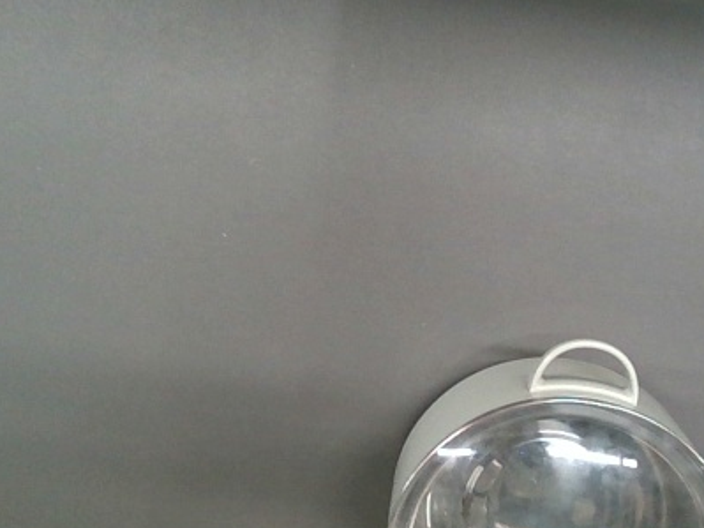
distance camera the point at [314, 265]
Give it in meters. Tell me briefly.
In this image, the depth of the point at [314, 265] is roughly 0.574 m.
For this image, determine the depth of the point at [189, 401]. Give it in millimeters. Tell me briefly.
The point at [189, 401] sits 597 mm from the camera.
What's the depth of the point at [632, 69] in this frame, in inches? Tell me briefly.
The distance between the lens and the point at [632, 69] is 20.8 in.
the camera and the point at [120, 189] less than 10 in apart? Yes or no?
No.
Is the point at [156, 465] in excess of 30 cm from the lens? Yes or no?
Yes.
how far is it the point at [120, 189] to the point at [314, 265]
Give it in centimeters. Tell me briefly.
The point at [314, 265] lies at a distance from the point at [120, 189] of about 17.2 cm.
